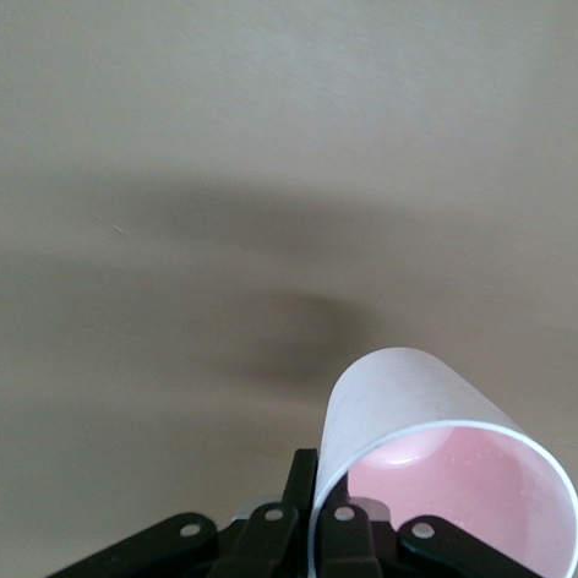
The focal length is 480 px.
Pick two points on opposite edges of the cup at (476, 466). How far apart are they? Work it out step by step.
Physical size ≈ 6.7 cm
Edges: (320, 461), (562, 469)
Size in pixels = √((562 − 320)² + (469 − 461)²) = 242 px
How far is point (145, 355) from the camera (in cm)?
32.4
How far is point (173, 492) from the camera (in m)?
0.366
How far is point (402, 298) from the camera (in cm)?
32.9
